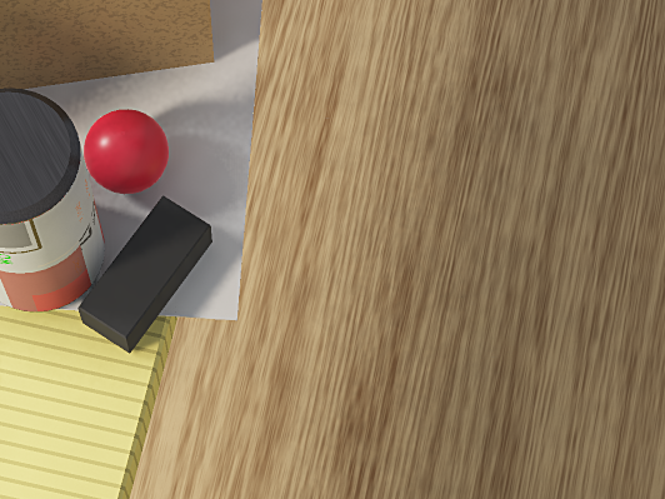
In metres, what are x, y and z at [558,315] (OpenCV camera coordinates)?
(0.235, 0.069, 1.799)

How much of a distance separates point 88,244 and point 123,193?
52mm

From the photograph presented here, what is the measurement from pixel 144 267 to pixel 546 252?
1033mm

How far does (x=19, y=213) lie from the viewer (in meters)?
0.75

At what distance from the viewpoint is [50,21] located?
845 mm

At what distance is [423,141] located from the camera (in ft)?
6.13

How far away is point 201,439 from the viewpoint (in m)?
1.74

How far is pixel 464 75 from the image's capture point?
1.90m

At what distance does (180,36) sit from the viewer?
2.890ft

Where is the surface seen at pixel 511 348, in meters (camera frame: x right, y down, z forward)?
(0.185, 0.102, 1.784)

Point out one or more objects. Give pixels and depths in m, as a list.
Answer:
- ball [126,151]: 0.847 m
- box [145,274]: 0.841 m
- can [20,198]: 0.748 m

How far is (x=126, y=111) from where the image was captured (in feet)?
2.82

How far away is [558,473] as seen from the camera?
1737 mm
